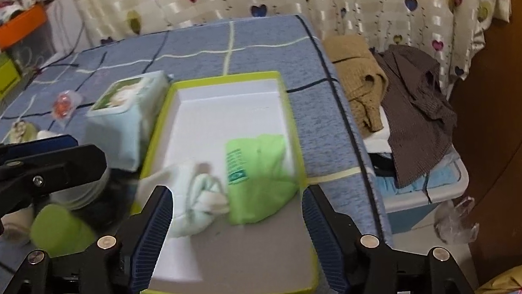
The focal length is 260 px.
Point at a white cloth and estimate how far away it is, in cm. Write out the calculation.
Pixel: (200, 198)
Opposite edges: (167, 167), (196, 233)
Apparent size = sqrt((196 - 167)^2 + (233 - 167)^2) = 72 px
Real size: about 6.2 cm
Distance from the camera = focal length * real size / apparent size = 260 * 6.2 / 72 = 22.4 cm
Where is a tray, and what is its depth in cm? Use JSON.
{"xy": [265, 259], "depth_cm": 19.6}
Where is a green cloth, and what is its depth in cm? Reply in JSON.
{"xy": [261, 187], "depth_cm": 23.8}
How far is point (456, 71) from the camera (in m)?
0.62
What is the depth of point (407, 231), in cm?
76.5
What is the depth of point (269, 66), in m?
0.42
